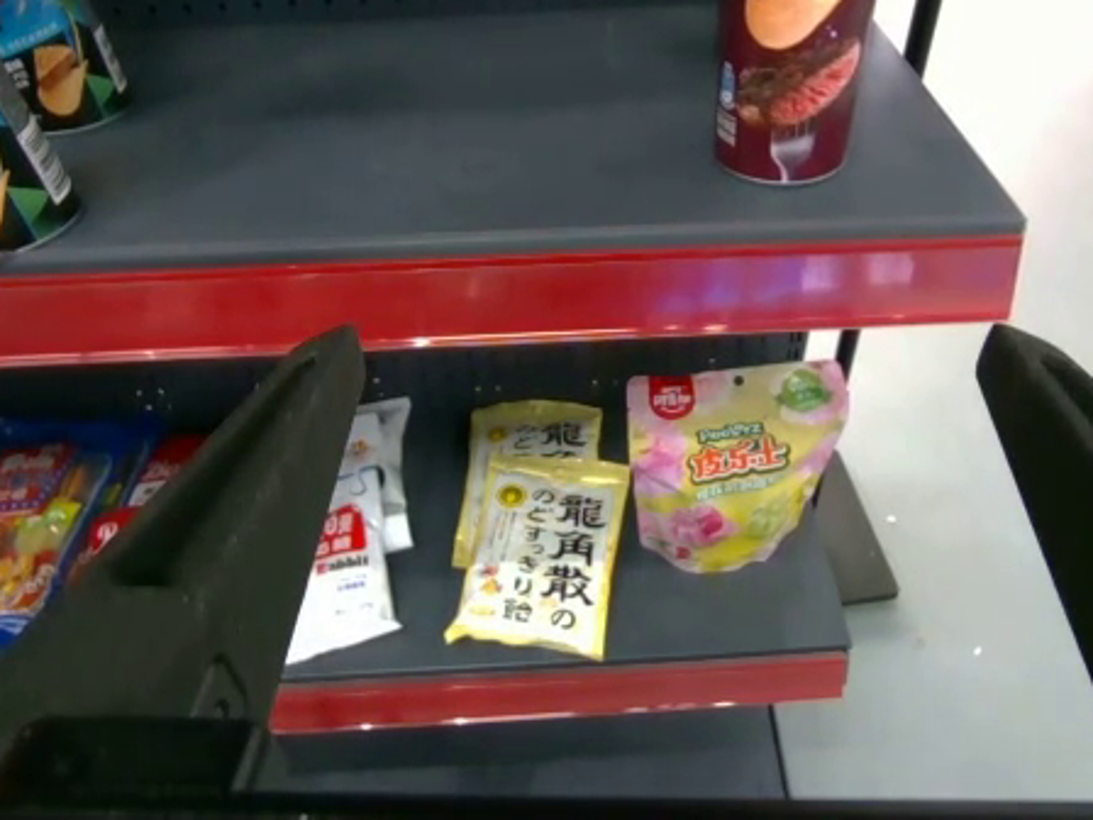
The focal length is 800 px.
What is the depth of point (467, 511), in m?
0.769
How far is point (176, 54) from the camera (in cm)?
53.1
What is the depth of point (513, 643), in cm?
67.2
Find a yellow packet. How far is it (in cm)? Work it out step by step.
Position in the image: (540, 574)
Edges: (480, 544), (613, 564)
Apparent size = sqrt((613 - 480)^2 + (564 - 544)^2) = 134 px
Real size ≈ 12.3 cm
Depth = focal length * real size / apparent size = 800 * 12.3 / 134 = 73.4 cm
